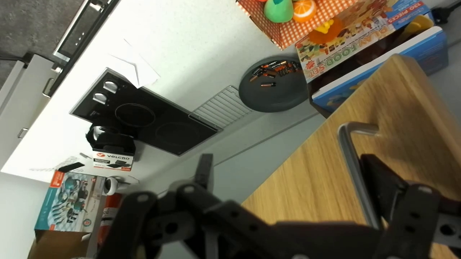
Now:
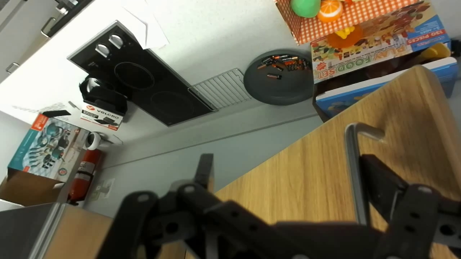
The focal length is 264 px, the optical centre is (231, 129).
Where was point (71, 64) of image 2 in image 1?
[74, 118]
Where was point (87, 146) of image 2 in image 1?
[106, 192]
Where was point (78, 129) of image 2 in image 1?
[94, 178]
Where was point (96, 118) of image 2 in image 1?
[108, 163]
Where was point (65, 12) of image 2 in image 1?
[60, 70]
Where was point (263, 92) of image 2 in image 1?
[262, 103]
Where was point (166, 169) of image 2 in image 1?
hidden
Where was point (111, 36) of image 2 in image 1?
[105, 84]
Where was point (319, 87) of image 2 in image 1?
[313, 85]
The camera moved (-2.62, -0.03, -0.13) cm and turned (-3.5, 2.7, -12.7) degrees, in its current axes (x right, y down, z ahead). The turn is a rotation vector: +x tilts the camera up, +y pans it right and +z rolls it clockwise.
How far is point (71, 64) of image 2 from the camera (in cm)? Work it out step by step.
In image 1: (74, 118)
Lens distortion: small
Without the rotation = (74, 118) rotated by (3.5, -2.7, 12.7) degrees = (64, 64)
Parallax in x = 64 − 71 = -7 px, too small to triangulate
Depth by eye ≈ 104.1 cm
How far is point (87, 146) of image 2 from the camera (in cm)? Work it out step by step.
In image 1: (106, 192)
Lens distortion: small
Without the rotation = (106, 192) rotated by (3.5, -2.7, 12.7) degrees = (82, 146)
Parallax in x = 82 − 87 = -5 px, too small to triangulate
Depth by eye ≈ 150.1 cm
